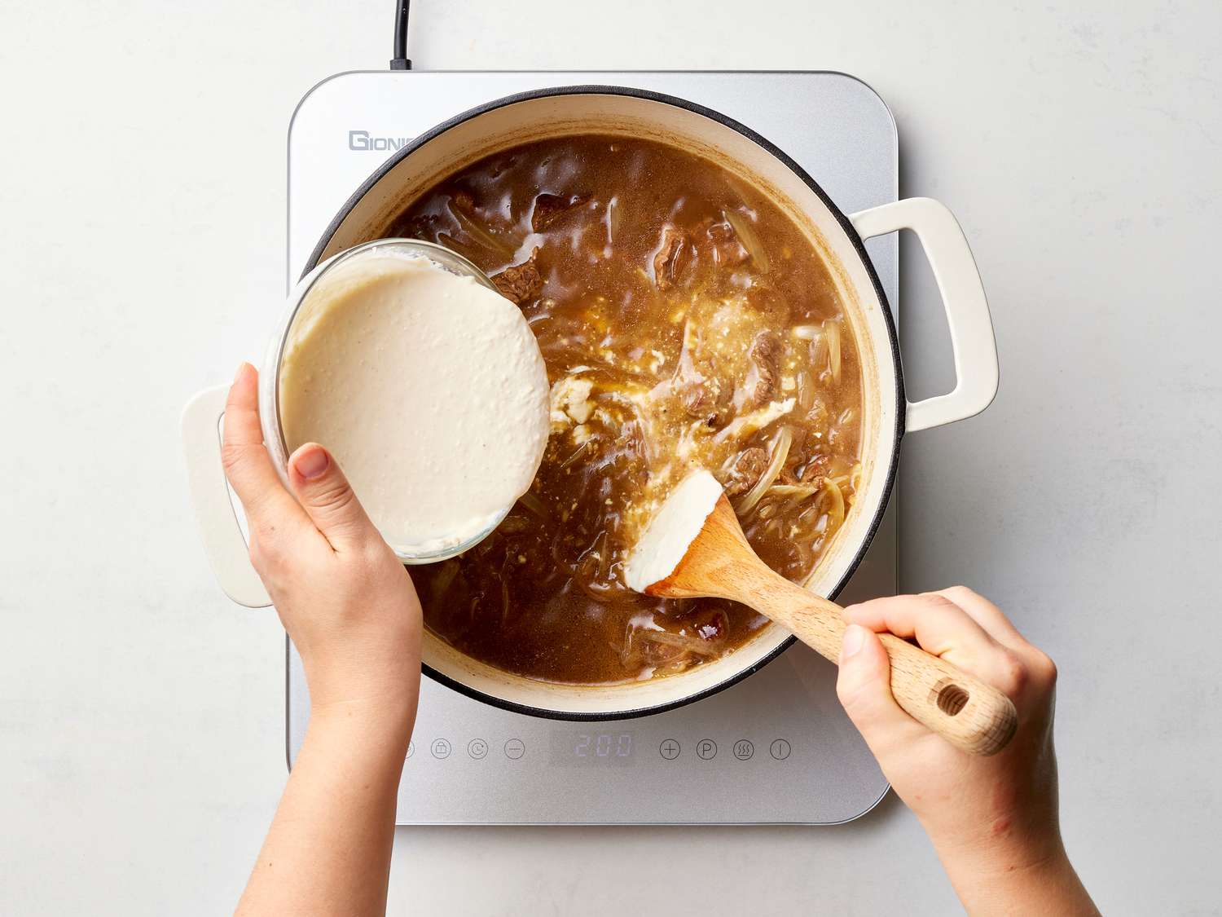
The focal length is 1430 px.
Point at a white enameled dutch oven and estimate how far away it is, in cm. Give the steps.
Location: (855, 306)
Edge pixels: (190, 471), (978, 275)
Apparent span = sqrt((978 - 190)^2 + (471 - 275)^2) = 812 px
Actual span: about 37.5 cm
Distance = focal length * actual span / apparent span = 1430 * 37.5 / 812 = 66.0 cm
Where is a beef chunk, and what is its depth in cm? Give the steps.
Location: (765, 367)
Edge pixels: (762, 406), (769, 330)
Apparent span = sqrt((769 - 762)^2 + (406 - 330)^2) = 76 px
Actual span: about 3.6 cm
Distance = focal length * actual span / apparent span = 1430 * 3.6 / 76 = 67.7 cm
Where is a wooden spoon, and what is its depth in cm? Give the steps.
Location: (740, 575)
Edge pixels: (652, 523), (1011, 736)
Apparent span = sqrt((1011 - 652)^2 + (736 - 523)^2) = 417 px
Actual span: about 17.9 cm
Distance = focal length * actual span / apparent span = 1430 * 17.9 / 417 = 61.4 cm
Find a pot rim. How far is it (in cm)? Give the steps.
Location: (864, 264)
Edge pixels: (581, 88), (747, 675)
Apparent span = sqrt((747 - 581)^2 + (675 - 88)^2) = 610 px
Actual span: about 27.1 cm
Distance = focal length * actual span / apparent span = 1430 * 27.1 / 610 = 63.5 cm
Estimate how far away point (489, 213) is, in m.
0.685
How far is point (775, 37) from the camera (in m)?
0.741
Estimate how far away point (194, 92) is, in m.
0.735
